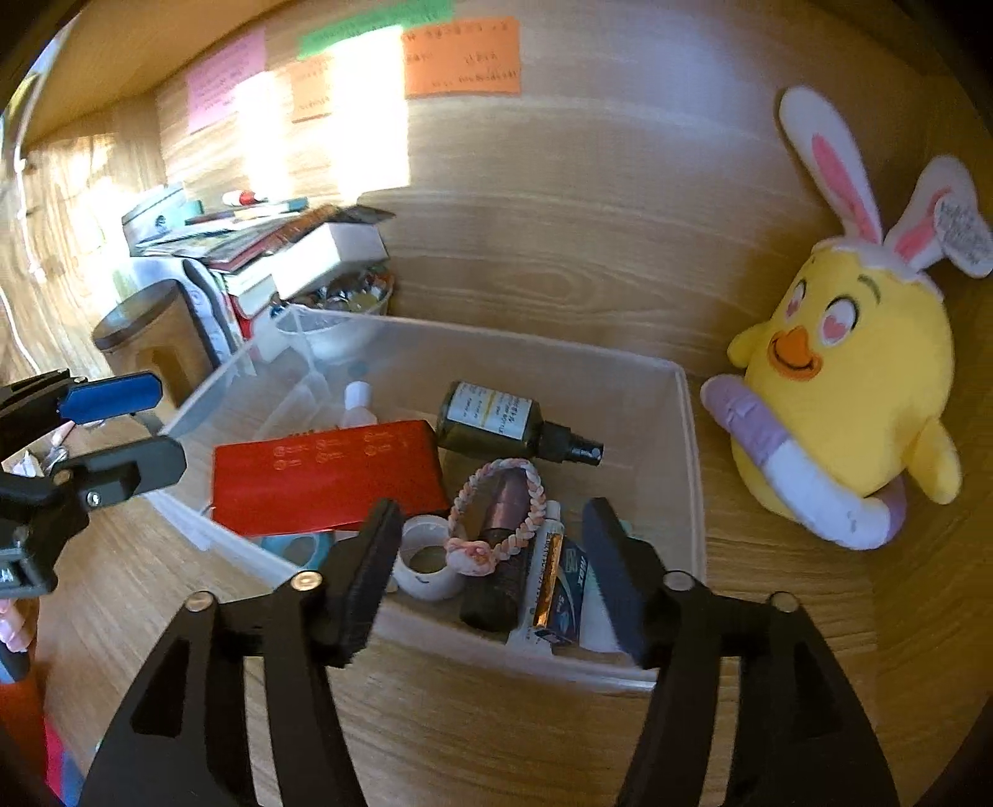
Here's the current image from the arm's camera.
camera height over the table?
roughly 18.8 cm
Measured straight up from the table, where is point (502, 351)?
roughly 6.3 cm
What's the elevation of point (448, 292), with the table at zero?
roughly 3.7 cm
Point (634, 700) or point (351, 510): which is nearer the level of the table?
point (634, 700)
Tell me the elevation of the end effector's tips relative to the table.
roughly 7.1 cm
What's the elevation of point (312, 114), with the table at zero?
roughly 21.1 cm
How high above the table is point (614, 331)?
roughly 2.5 cm
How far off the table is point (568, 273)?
roughly 6.8 cm
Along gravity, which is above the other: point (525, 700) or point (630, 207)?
point (630, 207)
